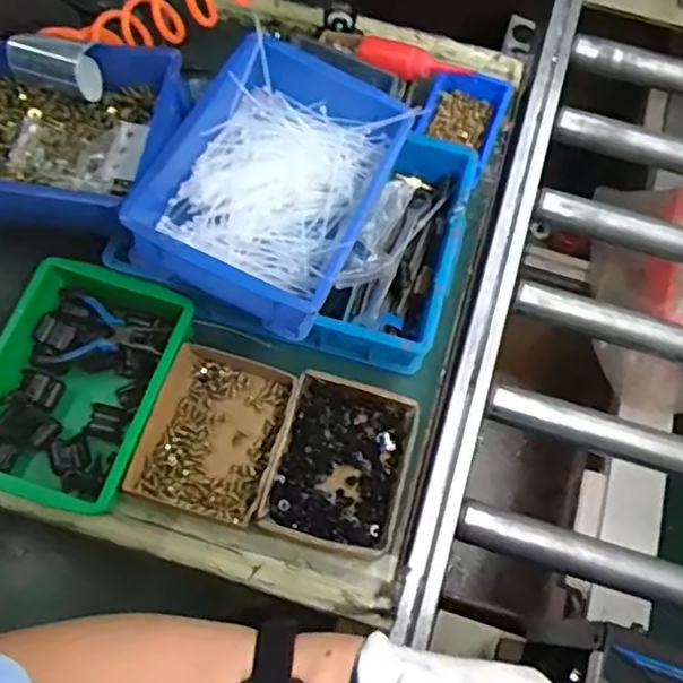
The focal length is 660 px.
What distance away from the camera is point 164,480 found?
27.98 inches

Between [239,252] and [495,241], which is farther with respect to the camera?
[495,241]

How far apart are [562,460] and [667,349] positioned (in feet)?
2.426

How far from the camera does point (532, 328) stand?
3.934 ft

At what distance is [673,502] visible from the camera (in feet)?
4.784

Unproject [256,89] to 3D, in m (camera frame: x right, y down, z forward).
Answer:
(-0.098, -0.288, 0.759)

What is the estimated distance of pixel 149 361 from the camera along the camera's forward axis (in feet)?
2.464

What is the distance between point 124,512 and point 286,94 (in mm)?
505

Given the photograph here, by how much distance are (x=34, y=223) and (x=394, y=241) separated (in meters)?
0.422

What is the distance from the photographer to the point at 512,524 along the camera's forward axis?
749 mm

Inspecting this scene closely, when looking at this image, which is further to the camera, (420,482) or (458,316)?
(458,316)

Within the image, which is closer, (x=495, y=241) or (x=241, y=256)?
(x=241, y=256)

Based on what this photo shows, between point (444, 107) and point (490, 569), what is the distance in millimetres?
964

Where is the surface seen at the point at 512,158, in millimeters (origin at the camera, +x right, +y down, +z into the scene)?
(236, -252, 913)

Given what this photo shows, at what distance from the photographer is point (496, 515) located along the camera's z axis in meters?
0.759

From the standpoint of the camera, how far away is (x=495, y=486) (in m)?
1.549

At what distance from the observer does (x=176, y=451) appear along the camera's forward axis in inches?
28.62

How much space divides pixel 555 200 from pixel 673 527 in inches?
37.03

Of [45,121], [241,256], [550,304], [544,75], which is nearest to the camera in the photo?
[241,256]

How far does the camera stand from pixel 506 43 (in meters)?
1.092

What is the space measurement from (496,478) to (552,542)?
0.824 metres

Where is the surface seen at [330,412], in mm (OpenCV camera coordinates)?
(-12, 80, 749)

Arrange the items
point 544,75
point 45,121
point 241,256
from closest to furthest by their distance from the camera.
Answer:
point 241,256 < point 45,121 < point 544,75
